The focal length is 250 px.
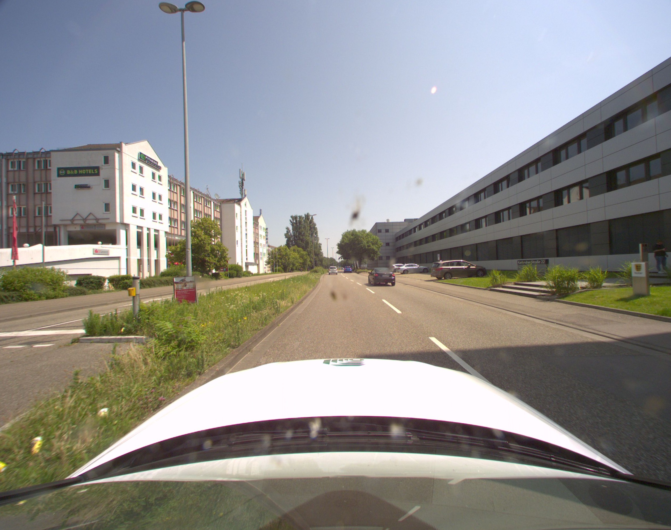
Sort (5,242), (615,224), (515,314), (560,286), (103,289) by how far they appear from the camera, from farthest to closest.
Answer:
1. (5,242)
2. (103,289)
3. (615,224)
4. (560,286)
5. (515,314)

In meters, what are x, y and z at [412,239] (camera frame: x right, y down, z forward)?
(17.50, -5.70, 60.65)

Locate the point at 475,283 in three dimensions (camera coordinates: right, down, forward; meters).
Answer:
(8.32, 1.21, 15.45)

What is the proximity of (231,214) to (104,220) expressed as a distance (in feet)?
88.2

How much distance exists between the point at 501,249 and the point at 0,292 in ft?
130

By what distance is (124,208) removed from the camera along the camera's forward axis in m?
31.3

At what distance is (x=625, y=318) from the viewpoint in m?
6.19

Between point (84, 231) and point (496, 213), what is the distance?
4991 cm

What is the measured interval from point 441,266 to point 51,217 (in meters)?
45.2

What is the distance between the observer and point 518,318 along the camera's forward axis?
700 centimetres

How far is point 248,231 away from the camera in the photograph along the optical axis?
64.4 m

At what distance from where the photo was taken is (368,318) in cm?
730

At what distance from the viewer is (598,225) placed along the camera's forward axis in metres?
17.0

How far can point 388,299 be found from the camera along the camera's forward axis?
11.5 m

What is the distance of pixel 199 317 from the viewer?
19.9ft

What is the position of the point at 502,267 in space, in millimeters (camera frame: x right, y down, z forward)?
(17488, 417, 27014)

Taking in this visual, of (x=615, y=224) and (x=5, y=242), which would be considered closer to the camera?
(x=615, y=224)

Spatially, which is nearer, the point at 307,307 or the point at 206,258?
the point at 307,307

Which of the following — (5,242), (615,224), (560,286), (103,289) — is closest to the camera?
(560,286)

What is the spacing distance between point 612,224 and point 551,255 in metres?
4.96

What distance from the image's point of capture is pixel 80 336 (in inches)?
255

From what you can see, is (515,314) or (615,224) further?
(615,224)

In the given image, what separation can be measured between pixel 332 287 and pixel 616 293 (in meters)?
13.9
